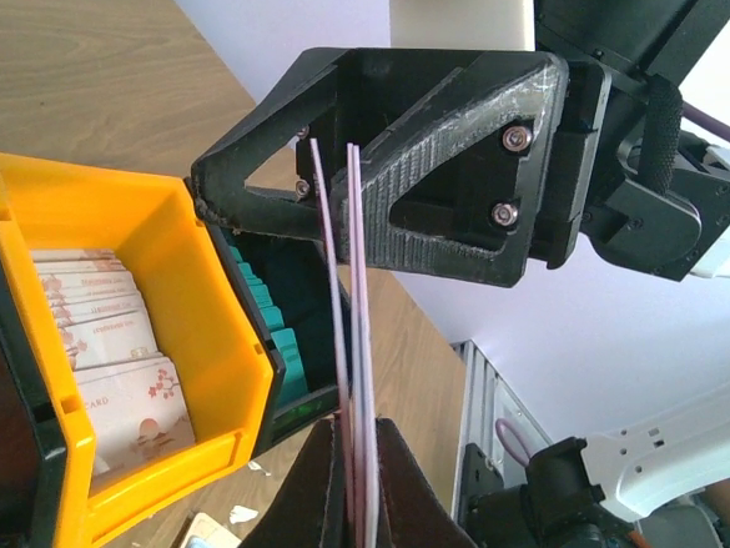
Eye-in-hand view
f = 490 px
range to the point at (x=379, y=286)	63.3 cm
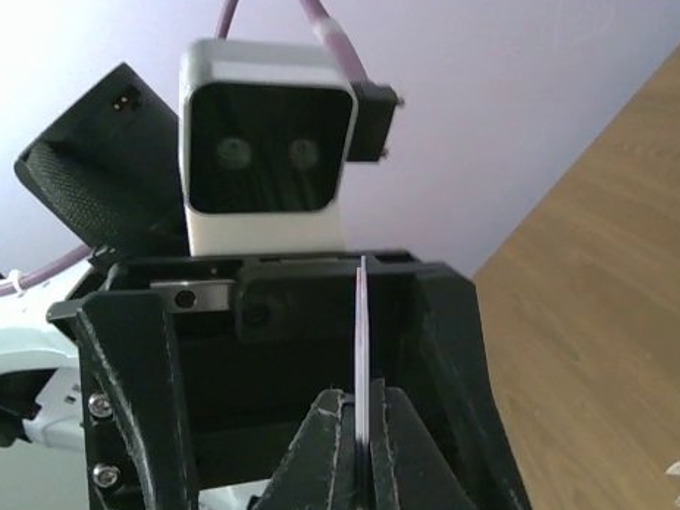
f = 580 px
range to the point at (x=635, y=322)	46.7 cm
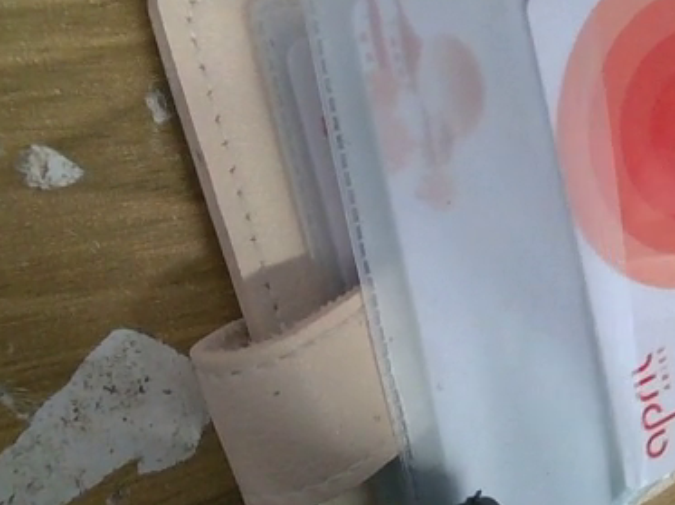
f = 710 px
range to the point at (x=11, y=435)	7.9 cm
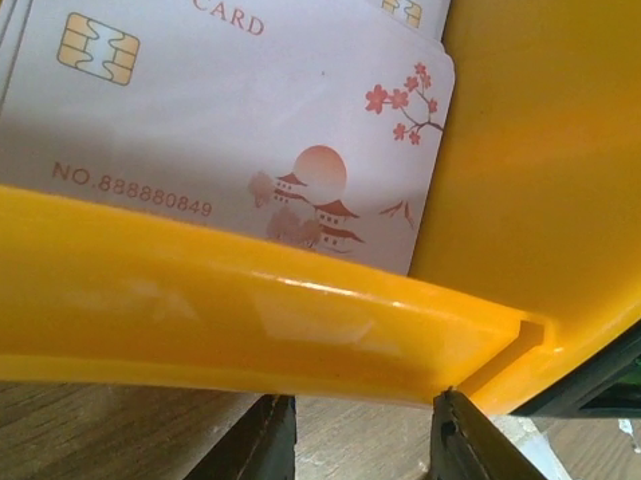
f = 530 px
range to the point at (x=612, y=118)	9.0 cm
